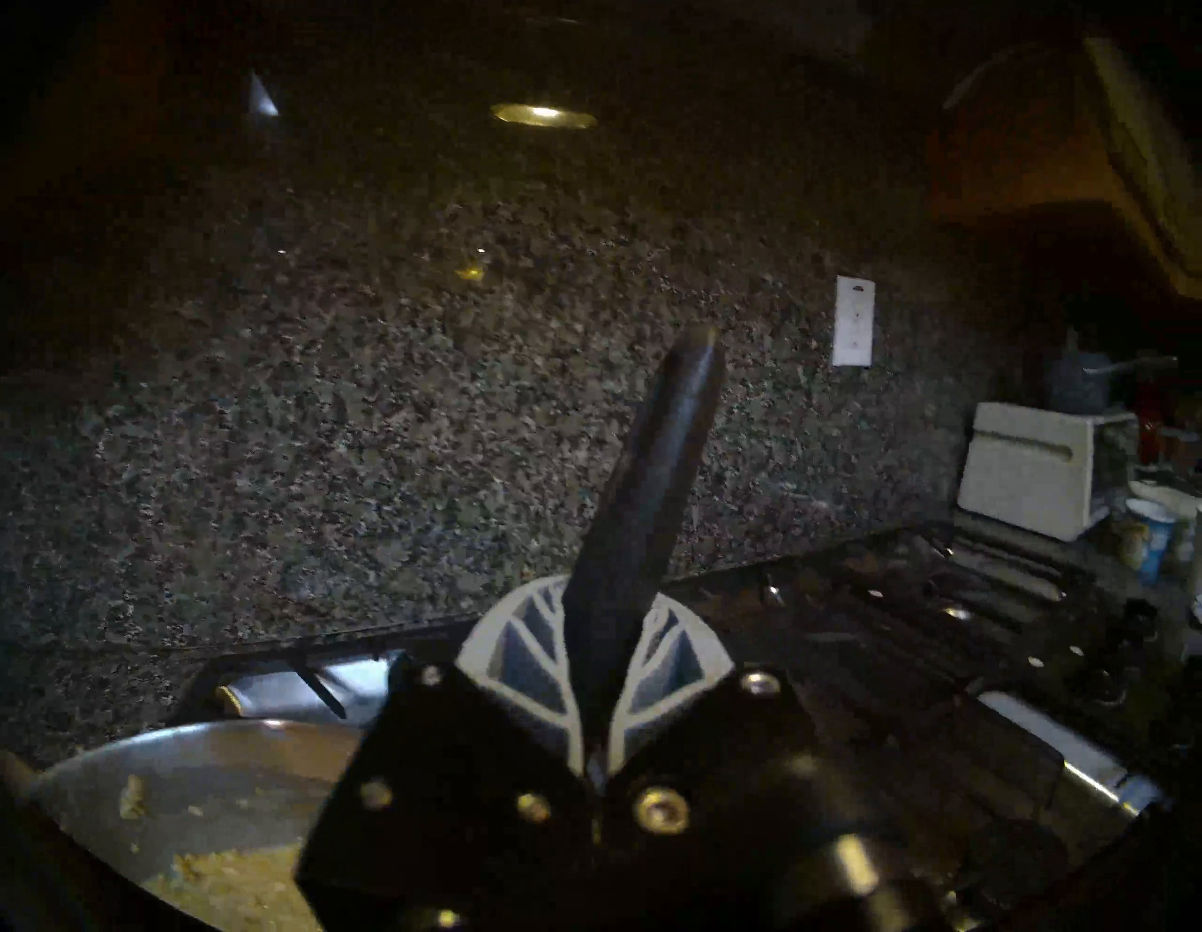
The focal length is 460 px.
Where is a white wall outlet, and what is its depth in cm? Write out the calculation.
Location: (853, 292)
Endpoints: (851, 365), (856, 278)
Size in the image = sqrt((856 - 851)^2 + (365 - 278)^2) = 87 px
Actual size ≈ 11.2 cm
Depth = focal length * actual size / size in the image = 460 * 11.2 / 87 = 59.2 cm
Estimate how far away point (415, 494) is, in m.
0.424
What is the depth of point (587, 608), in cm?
10.2
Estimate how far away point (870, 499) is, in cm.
64.3
